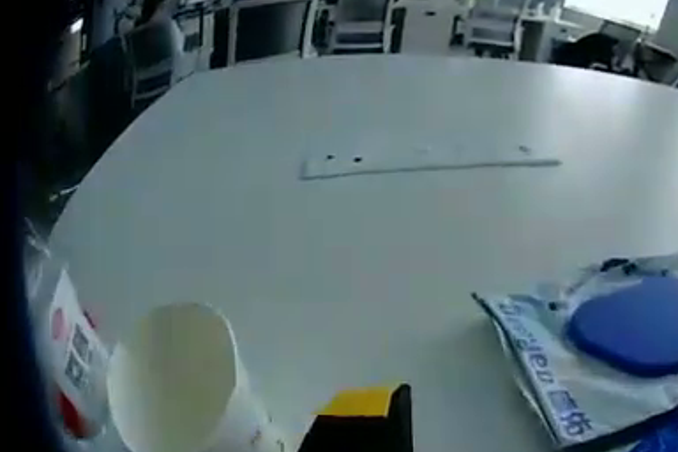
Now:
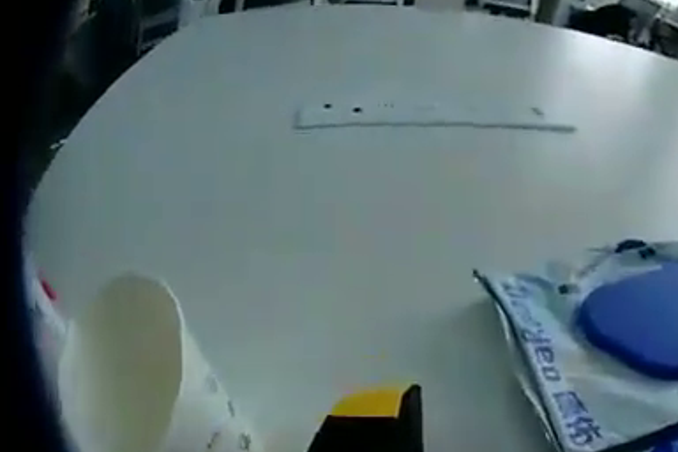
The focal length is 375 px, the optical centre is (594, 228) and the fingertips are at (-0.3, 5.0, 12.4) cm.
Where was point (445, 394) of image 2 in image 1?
[447, 399]
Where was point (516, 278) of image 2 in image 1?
[510, 298]
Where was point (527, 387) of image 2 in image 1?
[524, 389]
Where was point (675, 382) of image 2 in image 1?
[659, 379]
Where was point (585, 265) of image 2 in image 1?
[572, 283]
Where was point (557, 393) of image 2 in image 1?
[551, 392]
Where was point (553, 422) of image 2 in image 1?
[548, 417]
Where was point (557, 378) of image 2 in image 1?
[550, 380]
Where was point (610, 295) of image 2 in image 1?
[596, 308]
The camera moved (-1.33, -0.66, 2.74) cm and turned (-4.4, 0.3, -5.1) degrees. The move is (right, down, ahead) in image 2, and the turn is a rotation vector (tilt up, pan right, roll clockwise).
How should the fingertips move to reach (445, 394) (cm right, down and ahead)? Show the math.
Match in image 1: (447, 399)
Lens distortion: large, but it has little effect on this depth
With the camera's turn undone = (447, 399) rotated by (4.4, -0.3, 5.1) degrees = (436, 352)
Shift in y = 352 - 394 = -42 px
Pixels from centre = 352 - 228 = 124 px
Depth = (focal length * move down - pixels from centre * move ahead) / shift = (375 * (-0.66) - 124 * 2.74) / (-42) = (-247.5 - 339.76) / (-42) = -587.26 / (-42) = 14.0 cm
Right of the camera: about -6.4 cm
Down from the camera: about 7.1 cm
From the fingertips = (right, down, depth) - fingertips = (-6.4, 7.1, 14.0) - (-0.3, 5.0, 12.4) = (-6.1, 2.1, 1.6) cm
Would closing now pinch that exact spot? no
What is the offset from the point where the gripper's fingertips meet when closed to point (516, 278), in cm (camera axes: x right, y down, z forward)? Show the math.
Match in image 1: (510, 298)
Lens distortion: small
With the camera's turn undone = (510, 298) rotated by (4.4, -0.3, 5.1) degrees = (504, 261)
Shift in y = 261 - 278 = -17 px
Pixels from centre = 261 - 228 = 33 px
Depth = (focal length * move down - pixels from centre * move ahead) / shift = (375 * (-0.66) - 33 * 2.74) / (-17) = (-247.5 - 90.42) / (-17) = -337.92 / (-17) = 19.9 cm
Right of the camera = (x - centre x) * depth / focal length = (516 - 594) * 19.9 / 375 = -4.1 cm
Down from the camera = (y - centre y) * depth / focal length = (278 - 228) * 19.9 / 375 = 2.7 cm
From the fingertips = (right, down, depth) - fingertips = (-4.1, 2.7, 19.9) - (-0.3, 5.0, 12.4) = (-3.8, -2.3, 7.5) cm
Would closing now pinch that exact spot? no
